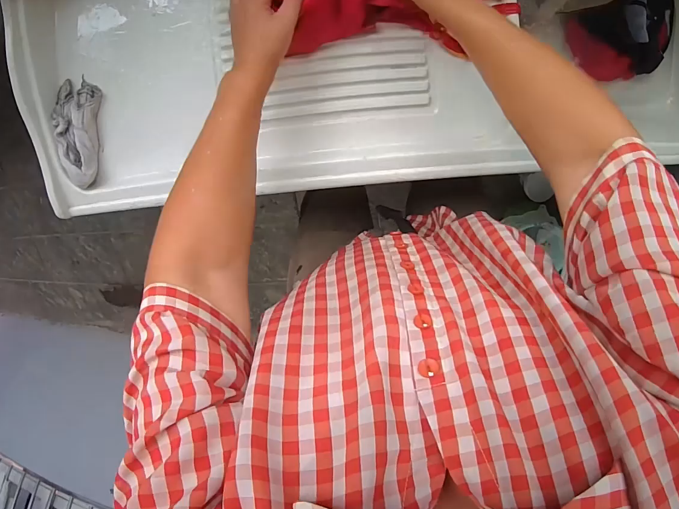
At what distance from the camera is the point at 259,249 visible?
4.812 feet

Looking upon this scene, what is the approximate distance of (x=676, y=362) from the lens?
0.12 meters

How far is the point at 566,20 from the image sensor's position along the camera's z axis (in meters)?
0.45

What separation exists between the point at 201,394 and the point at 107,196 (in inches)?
16.45

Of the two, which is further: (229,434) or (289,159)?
(289,159)

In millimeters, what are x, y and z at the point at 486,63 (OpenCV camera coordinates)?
(124, -158, 263)

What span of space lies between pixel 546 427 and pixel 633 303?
81 mm

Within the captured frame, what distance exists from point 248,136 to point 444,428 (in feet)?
0.94

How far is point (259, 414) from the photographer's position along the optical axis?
0.19 metres

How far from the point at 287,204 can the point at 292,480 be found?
4.030ft

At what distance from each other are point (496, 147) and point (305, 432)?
40.1cm

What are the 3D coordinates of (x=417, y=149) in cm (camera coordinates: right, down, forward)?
(9.6, -12.8, 43.4)

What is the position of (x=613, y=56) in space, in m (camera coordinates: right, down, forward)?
(0.489, -0.333, 0.448)

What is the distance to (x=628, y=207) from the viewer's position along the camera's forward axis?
173 millimetres

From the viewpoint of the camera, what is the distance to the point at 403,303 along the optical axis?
25.7 centimetres

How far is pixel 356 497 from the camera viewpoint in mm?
157

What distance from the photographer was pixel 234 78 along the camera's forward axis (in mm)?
312

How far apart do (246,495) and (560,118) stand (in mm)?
319

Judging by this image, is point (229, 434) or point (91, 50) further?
point (91, 50)

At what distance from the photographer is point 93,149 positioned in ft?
1.44
